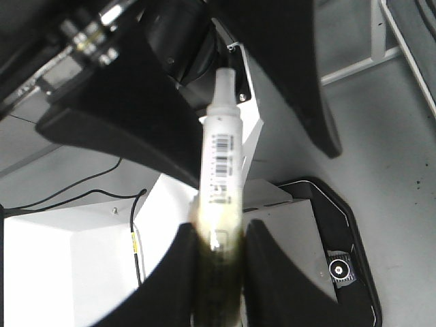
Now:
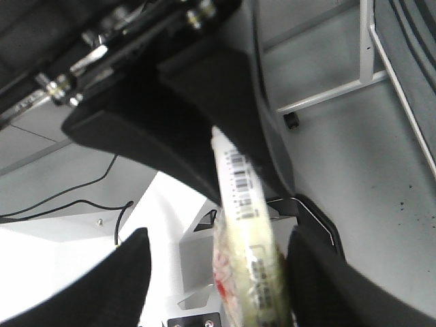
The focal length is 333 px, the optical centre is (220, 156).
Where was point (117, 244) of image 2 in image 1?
[133, 232]
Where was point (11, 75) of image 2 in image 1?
moved
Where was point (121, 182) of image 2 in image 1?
[134, 172]
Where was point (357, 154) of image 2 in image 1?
[370, 135]
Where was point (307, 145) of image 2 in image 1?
hidden
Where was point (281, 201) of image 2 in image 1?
[295, 185]
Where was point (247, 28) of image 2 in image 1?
moved
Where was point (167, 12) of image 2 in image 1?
moved
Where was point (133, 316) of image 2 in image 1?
on the gripper
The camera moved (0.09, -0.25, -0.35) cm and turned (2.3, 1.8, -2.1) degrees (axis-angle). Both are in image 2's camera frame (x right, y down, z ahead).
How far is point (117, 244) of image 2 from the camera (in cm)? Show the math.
Same point in image 1: (133, 232)
Lens distortion: small
Corrected for the turn = (133, 232) rotated by (-2.3, -1.8, 2.1) degrees = (118, 243)
Disparity in x = 118 − 117 = 1 px, too small to triangulate
Estimated depth ≈ 53.4 cm
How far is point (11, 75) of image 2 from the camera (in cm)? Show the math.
Same point in image 1: it moved, so can't triangulate
Estimated depth ≈ 8.7 cm
